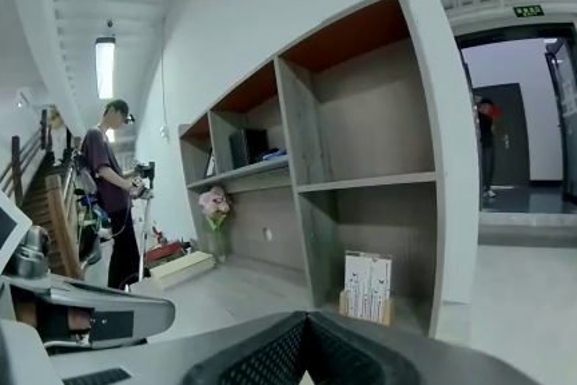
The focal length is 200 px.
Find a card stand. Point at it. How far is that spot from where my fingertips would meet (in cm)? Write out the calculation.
Where the fingertips would meet: at (294, 309), depth ≈ 10.7 cm
Card stand: at (367, 286), depth ≈ 36.1 cm
Ahead = object depth - fingertip depth = 36.1 - 10.7 = 25.4 cm
Right of the fingertips ≈ 12.1 cm
Down from the fingertips ≈ 8.4 cm
Total distance = √(ahead² + right² + down²) = √(25.4² + 12.1² + 8.4²) = 29.4 cm
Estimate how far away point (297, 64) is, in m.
0.381
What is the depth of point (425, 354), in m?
0.061
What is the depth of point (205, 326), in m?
0.402
